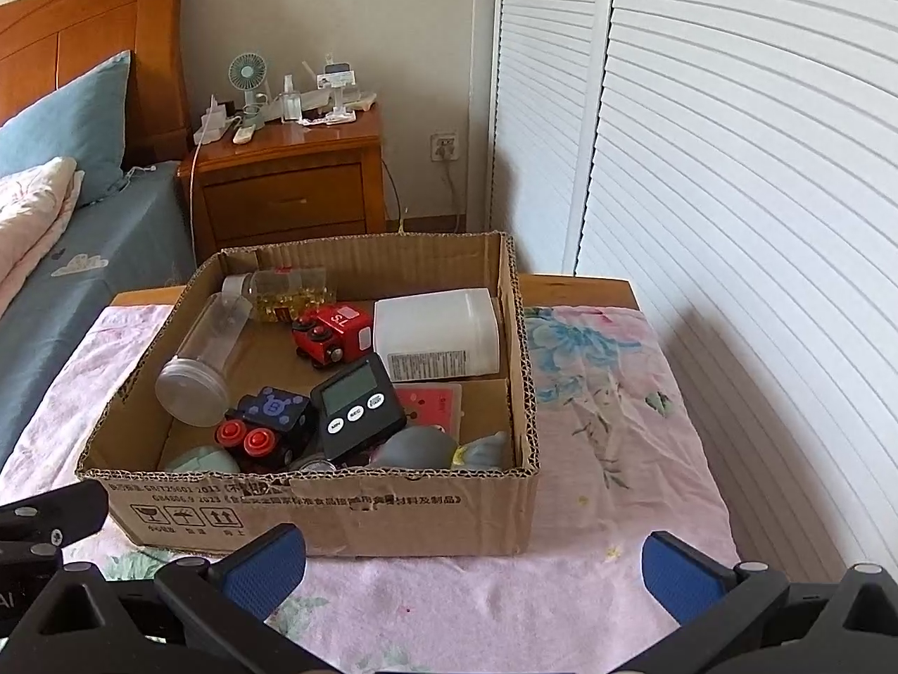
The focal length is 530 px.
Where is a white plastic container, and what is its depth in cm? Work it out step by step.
Location: (428, 336)
Opposite edges: (375, 342), (497, 329)
Size in the image = √((497 - 375)² + (342 - 329)²) = 123 px
Real size ≈ 8.2 cm
Depth = focal length · real size / size in the image = 530 · 8.2 / 123 = 35.3 cm
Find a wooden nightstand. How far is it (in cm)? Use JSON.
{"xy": [295, 183], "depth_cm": 106.1}
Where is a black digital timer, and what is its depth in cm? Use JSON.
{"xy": [358, 406], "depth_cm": 30.5}
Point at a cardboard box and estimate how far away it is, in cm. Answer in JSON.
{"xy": [354, 510], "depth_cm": 24.8}
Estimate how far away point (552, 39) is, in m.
0.82
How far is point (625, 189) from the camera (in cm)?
64.6
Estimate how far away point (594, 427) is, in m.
0.36
